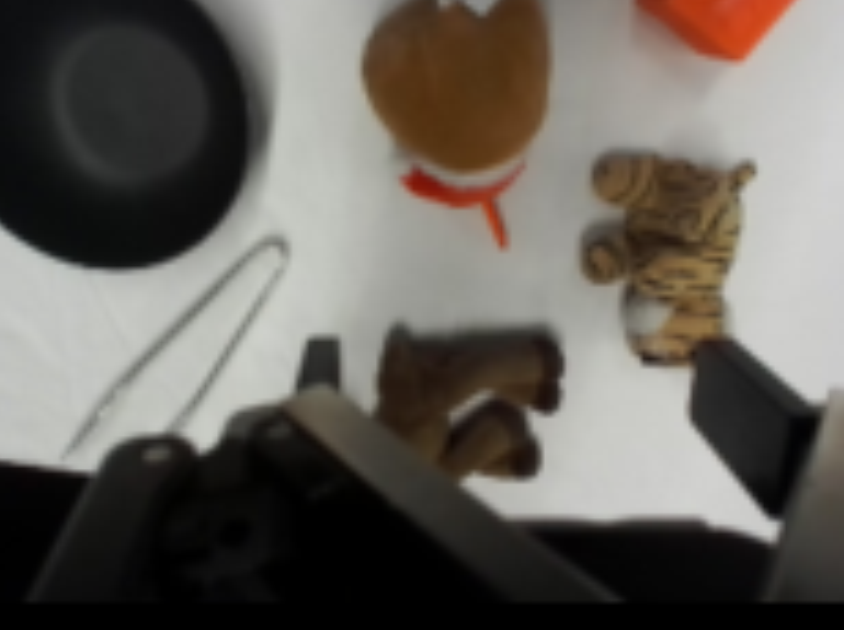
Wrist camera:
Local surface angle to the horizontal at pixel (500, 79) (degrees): 22°
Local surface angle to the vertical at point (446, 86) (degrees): 80°
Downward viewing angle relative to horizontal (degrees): 65°
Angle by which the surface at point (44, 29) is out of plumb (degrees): 26°
